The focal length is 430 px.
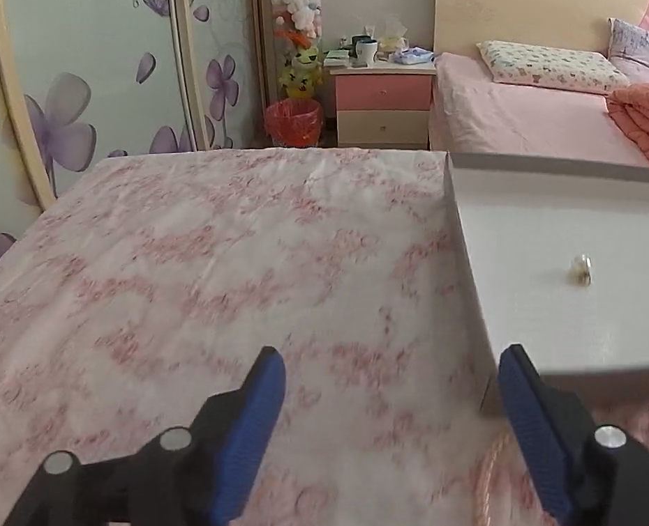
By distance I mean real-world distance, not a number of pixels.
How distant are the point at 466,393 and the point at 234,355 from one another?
0.385ft

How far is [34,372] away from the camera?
21.1cm

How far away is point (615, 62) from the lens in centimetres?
155.9

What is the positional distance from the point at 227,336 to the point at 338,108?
1784mm

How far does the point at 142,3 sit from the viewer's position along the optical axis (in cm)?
100.0

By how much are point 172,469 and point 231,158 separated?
14.67 inches

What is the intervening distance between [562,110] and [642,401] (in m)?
1.446

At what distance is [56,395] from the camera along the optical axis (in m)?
0.198

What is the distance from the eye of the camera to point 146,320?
0.790 ft

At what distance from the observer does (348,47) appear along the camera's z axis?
6.255 ft

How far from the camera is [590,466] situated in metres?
0.062

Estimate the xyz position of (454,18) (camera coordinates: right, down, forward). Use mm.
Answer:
(584, -1175, 1741)

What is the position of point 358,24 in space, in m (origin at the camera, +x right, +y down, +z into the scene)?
(0.132, -1.189, 1.899)

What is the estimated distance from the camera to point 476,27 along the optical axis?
1.748 m

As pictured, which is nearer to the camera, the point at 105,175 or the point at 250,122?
the point at 105,175

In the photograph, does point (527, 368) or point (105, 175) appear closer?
point (527, 368)

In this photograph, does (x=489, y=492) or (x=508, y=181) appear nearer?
(x=489, y=492)

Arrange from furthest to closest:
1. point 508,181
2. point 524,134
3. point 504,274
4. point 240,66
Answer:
point 240,66 → point 524,134 → point 508,181 → point 504,274

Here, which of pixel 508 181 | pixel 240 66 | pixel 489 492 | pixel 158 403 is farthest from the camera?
pixel 240 66

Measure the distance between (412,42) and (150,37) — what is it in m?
1.341

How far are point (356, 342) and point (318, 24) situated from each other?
6.487 feet

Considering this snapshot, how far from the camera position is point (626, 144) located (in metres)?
1.081

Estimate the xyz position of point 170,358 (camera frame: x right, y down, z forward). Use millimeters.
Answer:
(-84, 51, 217)
